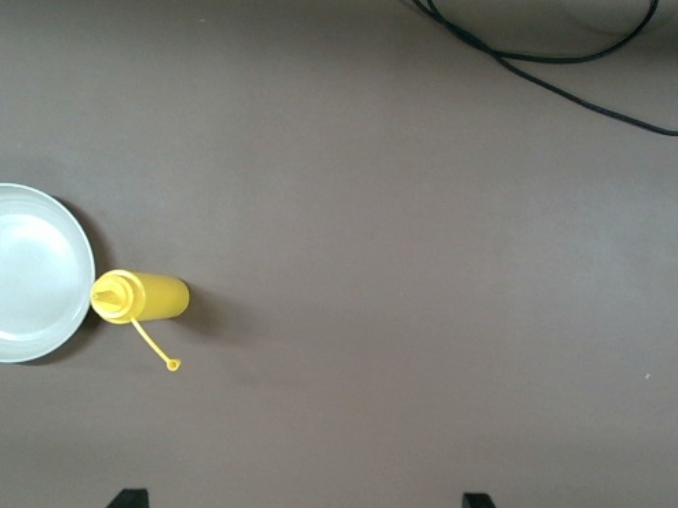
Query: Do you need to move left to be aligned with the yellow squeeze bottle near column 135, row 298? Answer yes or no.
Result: yes
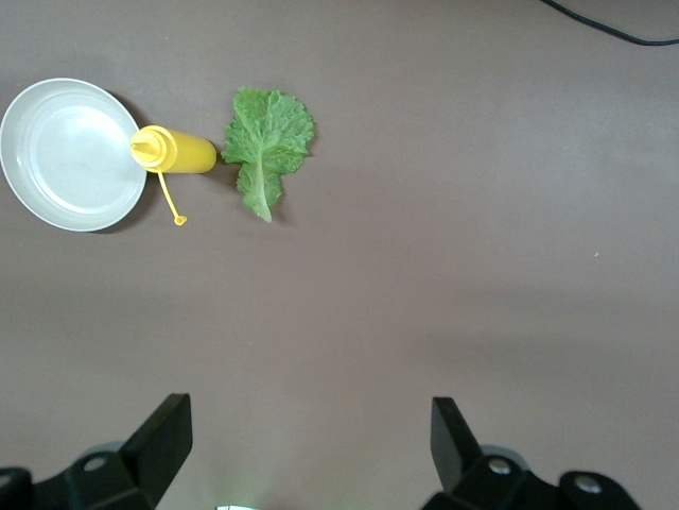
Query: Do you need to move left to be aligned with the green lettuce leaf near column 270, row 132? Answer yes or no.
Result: yes
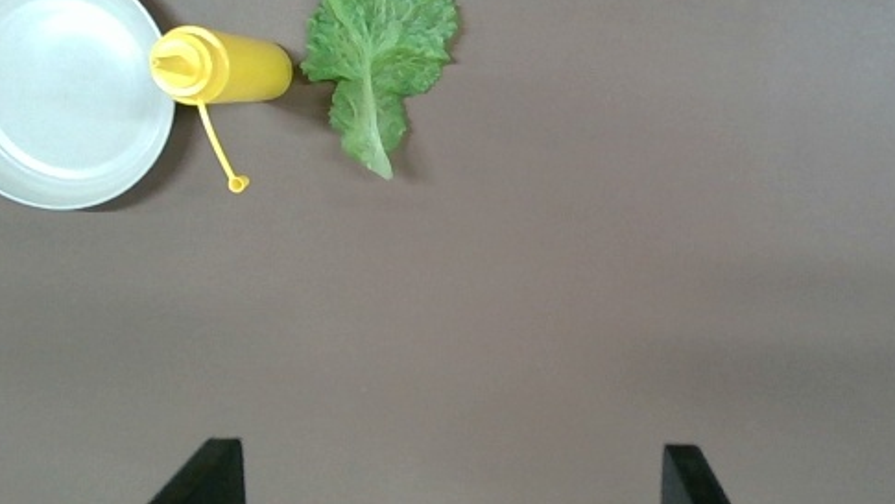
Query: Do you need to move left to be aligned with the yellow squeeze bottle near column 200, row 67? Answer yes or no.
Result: yes
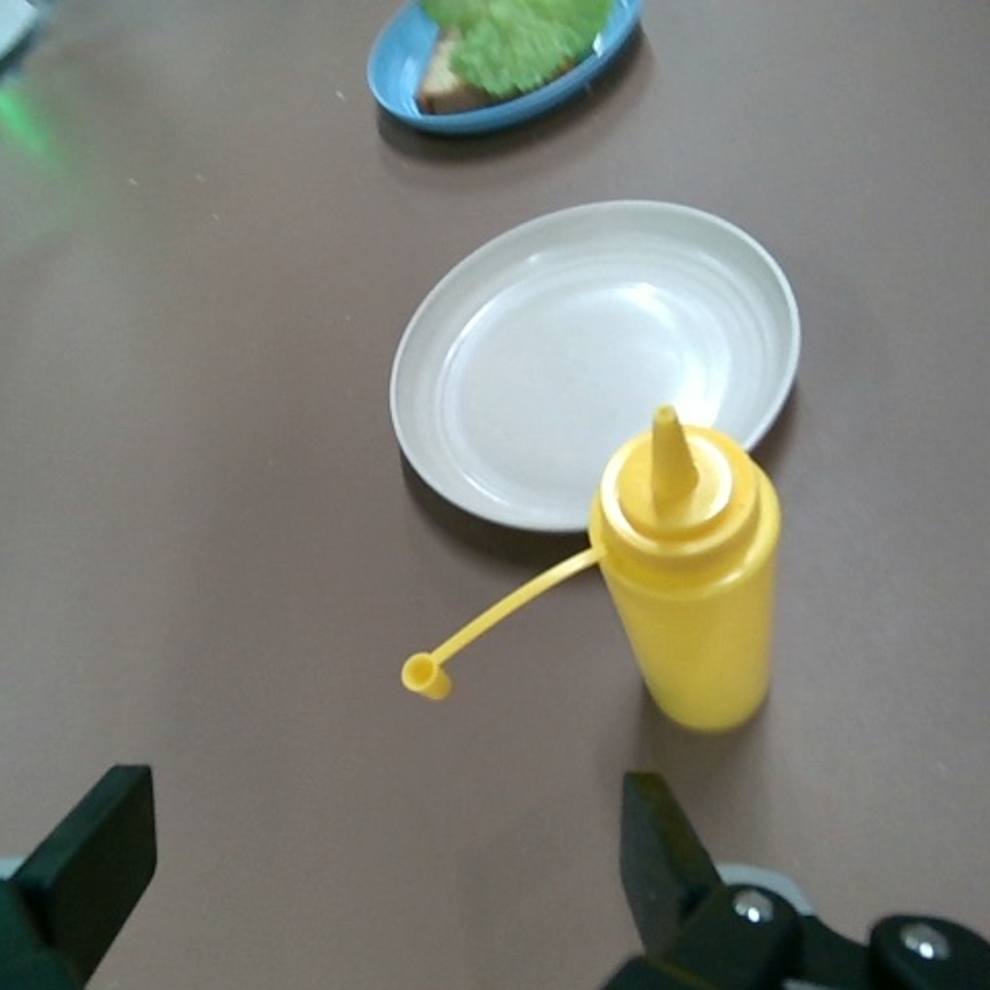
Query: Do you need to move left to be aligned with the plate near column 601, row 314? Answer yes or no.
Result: no
